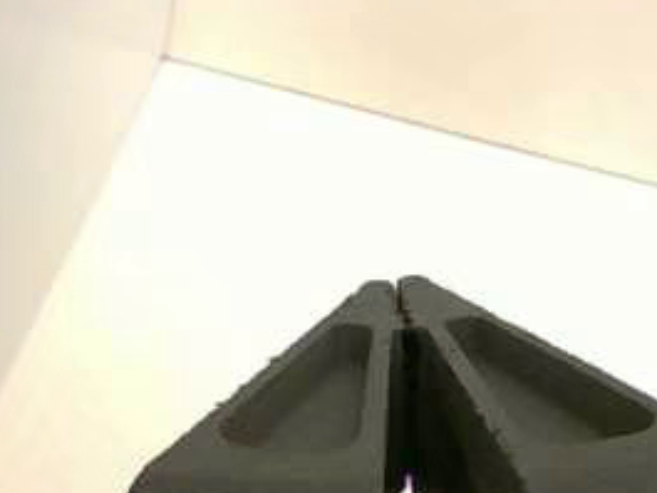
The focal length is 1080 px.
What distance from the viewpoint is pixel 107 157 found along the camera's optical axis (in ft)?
2.500

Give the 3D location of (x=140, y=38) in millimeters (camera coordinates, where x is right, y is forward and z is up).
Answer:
(-131, 743, 146)

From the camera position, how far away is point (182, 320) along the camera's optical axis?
702 millimetres

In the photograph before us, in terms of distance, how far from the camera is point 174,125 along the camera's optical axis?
0.806 m

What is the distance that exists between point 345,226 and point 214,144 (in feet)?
0.392

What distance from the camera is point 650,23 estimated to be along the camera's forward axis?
0.725m

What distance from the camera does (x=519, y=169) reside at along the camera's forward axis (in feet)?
2.704

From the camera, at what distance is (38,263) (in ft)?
2.204

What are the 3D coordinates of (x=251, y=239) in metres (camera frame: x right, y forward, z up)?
(-0.053, 0.750, 0.006)

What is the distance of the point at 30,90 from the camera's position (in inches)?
22.23

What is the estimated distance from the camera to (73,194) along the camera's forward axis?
0.704 m

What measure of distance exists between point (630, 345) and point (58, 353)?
14.84 inches

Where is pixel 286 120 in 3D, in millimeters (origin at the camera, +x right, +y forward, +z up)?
(-32, 826, 99)

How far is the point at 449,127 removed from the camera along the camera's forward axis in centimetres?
83.7
